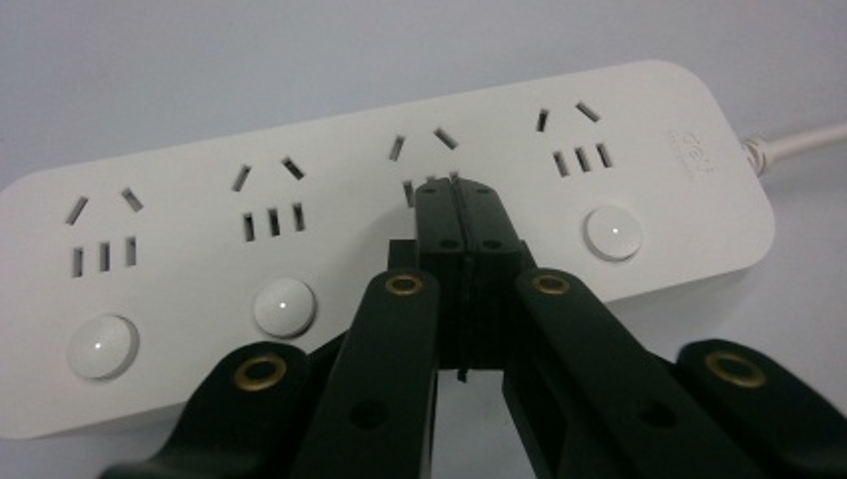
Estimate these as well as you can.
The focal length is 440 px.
In reality, the button at pixel (612, 230) is 15 mm wide.
The distance separating the button at pixel (612, 230) and the power strip at pixel (192, 250) is roughly 107 mm.
